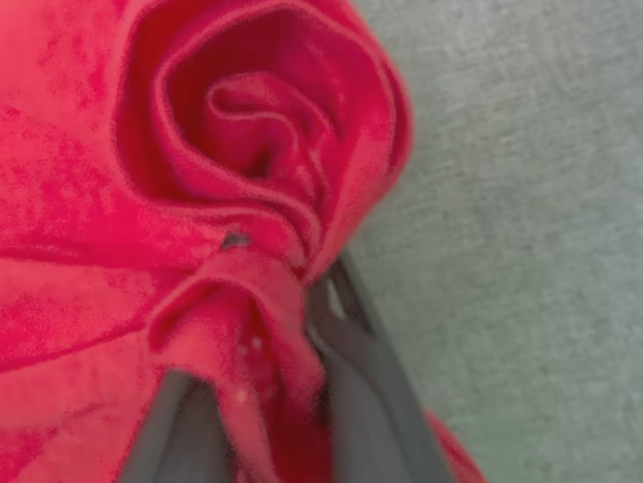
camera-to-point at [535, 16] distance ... 12.6 cm.
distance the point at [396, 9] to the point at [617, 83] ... 4.7 cm.
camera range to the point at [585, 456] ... 12.6 cm.
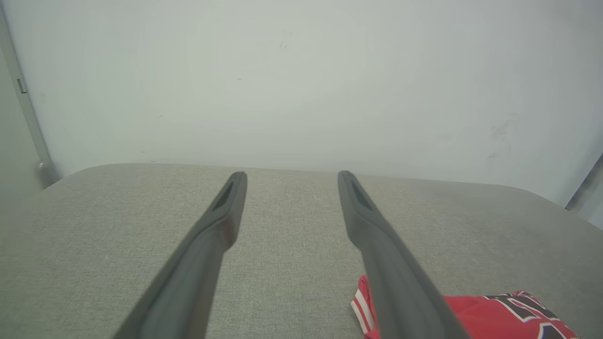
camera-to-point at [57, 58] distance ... 53.4 cm.
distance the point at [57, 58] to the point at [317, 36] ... 64.5 cm.
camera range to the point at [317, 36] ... 57.1 cm.
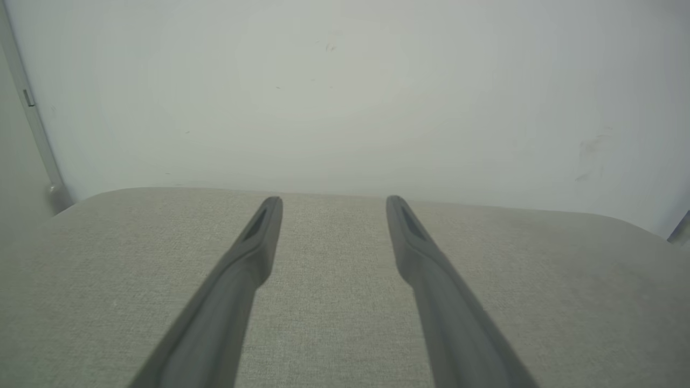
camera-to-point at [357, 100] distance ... 60.1 cm.
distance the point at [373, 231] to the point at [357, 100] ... 34.2 cm.
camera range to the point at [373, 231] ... 37.8 cm.
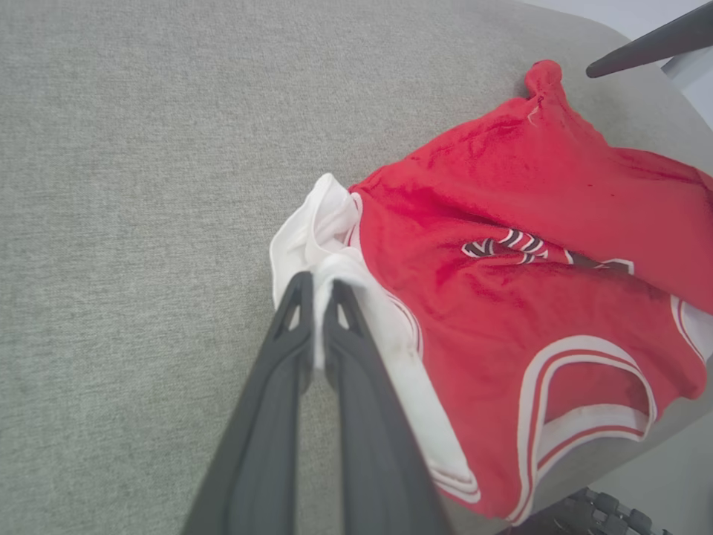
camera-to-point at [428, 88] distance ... 29.3 cm.
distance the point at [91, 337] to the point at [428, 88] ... 28.6 cm.
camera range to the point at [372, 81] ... 27.6 cm.
